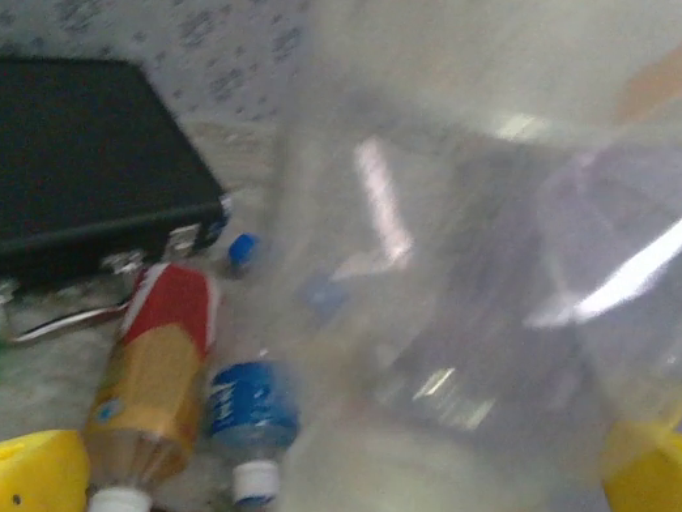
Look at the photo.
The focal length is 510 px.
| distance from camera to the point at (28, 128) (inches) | 15.6 |
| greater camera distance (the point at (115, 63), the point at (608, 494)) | point at (115, 63) |
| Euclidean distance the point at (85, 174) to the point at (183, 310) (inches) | 5.5 |
